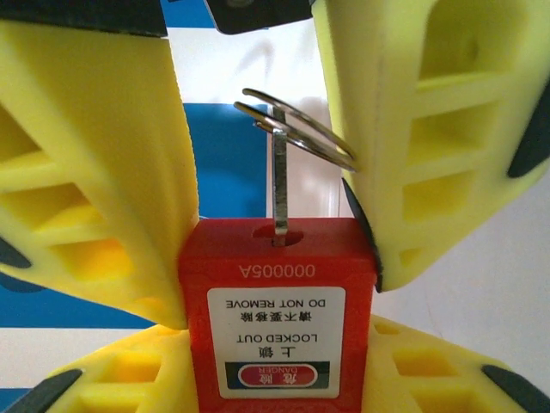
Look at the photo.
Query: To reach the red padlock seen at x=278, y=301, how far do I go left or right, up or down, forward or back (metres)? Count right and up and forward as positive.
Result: [-0.001, 0.026, -0.017]
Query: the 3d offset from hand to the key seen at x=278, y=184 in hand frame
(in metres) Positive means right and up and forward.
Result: [-0.001, 0.045, -0.002]
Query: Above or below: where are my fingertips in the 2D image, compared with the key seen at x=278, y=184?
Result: below
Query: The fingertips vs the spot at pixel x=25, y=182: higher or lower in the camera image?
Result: lower
